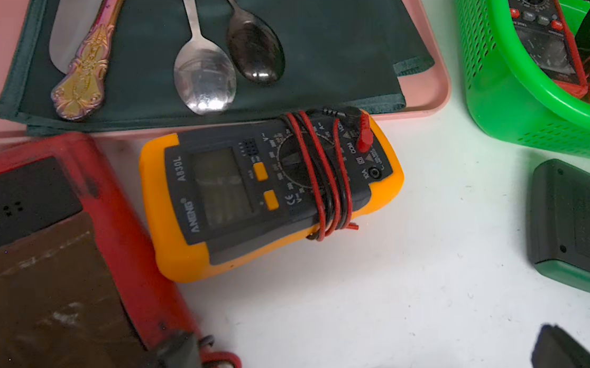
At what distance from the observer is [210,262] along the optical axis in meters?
0.179

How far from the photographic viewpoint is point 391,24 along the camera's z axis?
0.290 metres

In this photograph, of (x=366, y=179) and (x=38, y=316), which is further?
(x=366, y=179)

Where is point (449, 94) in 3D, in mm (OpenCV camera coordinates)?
(130, -70, 275)

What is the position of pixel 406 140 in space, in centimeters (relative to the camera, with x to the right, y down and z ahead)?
(8.9, -3.2, 26.9)

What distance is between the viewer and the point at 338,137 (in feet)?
0.697

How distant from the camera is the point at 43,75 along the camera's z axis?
243mm

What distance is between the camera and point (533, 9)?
25.2 centimetres

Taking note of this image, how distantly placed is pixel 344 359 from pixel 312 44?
207 mm

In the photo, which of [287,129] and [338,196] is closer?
[338,196]

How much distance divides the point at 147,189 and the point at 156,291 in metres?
0.044

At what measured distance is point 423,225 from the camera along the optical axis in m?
0.247

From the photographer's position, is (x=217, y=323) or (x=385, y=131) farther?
(x=385, y=131)

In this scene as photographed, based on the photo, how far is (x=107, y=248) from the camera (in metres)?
0.186

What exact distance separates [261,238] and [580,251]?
220mm

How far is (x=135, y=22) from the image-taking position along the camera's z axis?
0.862 feet

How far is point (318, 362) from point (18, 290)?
140mm

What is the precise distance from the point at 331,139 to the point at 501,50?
0.124 m

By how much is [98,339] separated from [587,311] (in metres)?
0.306

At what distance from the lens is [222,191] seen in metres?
0.193

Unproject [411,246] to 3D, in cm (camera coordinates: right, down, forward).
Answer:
(8.2, 4.0, 24.1)

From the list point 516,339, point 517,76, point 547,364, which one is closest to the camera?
point 547,364

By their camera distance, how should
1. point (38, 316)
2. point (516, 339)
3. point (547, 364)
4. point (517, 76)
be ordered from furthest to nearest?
1. point (516, 339)
2. point (517, 76)
3. point (38, 316)
4. point (547, 364)
